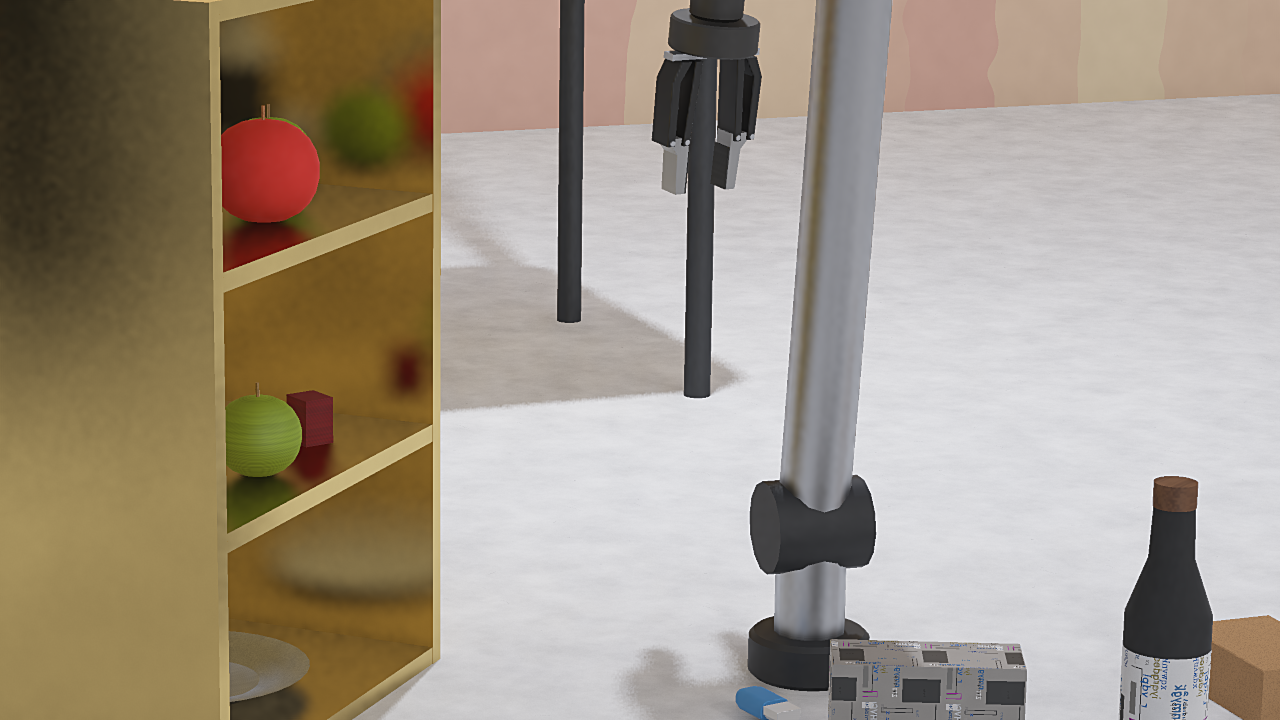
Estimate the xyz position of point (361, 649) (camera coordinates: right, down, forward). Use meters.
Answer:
(-0.215, 0.224, 2.437)

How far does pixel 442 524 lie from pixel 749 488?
0.31m

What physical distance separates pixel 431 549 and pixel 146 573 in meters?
0.35

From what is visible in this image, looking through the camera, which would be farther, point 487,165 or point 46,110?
point 487,165

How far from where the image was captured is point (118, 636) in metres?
2.14

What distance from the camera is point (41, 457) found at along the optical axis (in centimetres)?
213.4

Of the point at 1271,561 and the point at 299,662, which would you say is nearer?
the point at 299,662

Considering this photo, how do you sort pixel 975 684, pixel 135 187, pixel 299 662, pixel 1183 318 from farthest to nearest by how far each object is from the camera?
pixel 1183 318 > pixel 299 662 > pixel 975 684 > pixel 135 187

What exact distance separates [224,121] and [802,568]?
0.56 m

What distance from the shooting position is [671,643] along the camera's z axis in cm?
250.6

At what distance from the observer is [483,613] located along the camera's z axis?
2573 millimetres

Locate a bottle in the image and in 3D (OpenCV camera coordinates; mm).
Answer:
[1168, 617], at (355, 173, 2120)

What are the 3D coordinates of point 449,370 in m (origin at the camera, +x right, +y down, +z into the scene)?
(-0.205, 0.011, 3.399)

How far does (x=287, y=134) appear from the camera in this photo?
2.21 metres

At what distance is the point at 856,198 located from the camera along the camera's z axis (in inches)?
90.38

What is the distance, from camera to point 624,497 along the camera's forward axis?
291.9 centimetres

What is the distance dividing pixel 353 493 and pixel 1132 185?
237.0 cm

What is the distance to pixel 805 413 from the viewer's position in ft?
7.73
